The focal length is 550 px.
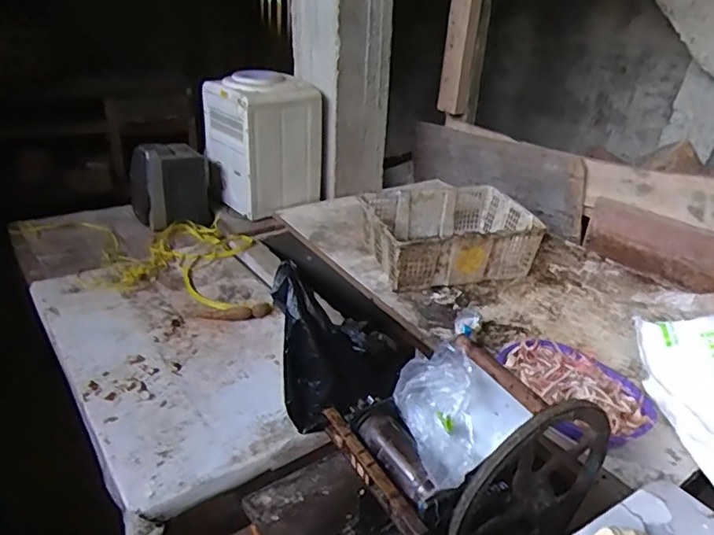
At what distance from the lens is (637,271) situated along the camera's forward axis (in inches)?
65.73

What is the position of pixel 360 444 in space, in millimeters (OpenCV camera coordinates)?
(5, 239, 738)

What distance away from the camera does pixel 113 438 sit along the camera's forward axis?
1.041 metres

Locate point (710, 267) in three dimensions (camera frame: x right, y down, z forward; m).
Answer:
(0.988, -0.001, 1.527)

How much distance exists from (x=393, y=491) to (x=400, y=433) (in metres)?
0.086

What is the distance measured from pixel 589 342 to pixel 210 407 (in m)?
0.905

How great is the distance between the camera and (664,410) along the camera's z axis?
106.0cm

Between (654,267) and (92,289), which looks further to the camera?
(654,267)

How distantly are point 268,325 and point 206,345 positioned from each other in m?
0.164

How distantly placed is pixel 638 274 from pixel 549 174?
0.450 meters

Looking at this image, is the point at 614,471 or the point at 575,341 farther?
the point at 575,341

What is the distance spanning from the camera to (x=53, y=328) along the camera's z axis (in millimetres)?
1302

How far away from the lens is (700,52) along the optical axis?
234.6cm

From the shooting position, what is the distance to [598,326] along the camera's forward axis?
139.4cm

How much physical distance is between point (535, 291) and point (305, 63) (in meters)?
1.094

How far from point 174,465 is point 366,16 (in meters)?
1.479

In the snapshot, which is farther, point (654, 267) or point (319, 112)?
point (319, 112)

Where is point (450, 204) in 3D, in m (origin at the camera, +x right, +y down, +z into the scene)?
(0.302, -0.205, 1.773)

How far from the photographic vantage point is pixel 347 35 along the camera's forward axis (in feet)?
5.879

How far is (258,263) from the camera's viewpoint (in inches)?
67.93

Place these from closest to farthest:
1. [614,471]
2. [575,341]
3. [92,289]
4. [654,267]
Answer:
1. [614,471]
2. [575,341]
3. [92,289]
4. [654,267]

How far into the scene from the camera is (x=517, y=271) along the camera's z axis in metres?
1.595

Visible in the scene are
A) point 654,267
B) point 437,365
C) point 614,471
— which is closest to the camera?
point 437,365
